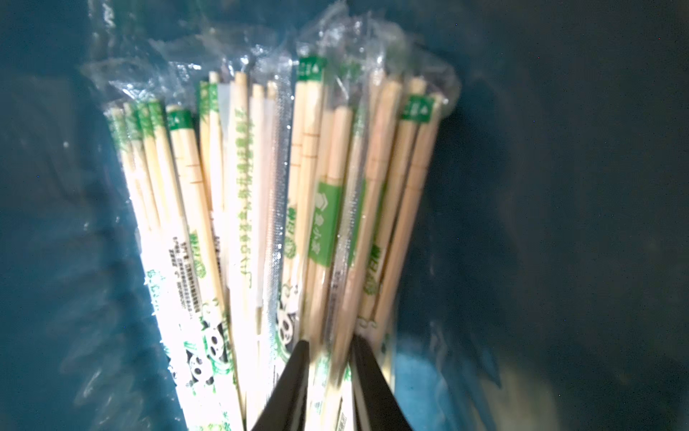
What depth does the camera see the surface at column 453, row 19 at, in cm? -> ~7.0 cm
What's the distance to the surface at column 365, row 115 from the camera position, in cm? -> ~7.4 cm
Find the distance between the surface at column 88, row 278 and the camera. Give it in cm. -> ~10.4 cm
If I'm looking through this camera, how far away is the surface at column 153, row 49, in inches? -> ~3.4 in
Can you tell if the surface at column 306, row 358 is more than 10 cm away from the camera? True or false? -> false
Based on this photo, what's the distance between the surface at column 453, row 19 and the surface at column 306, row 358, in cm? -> ~11.0 cm
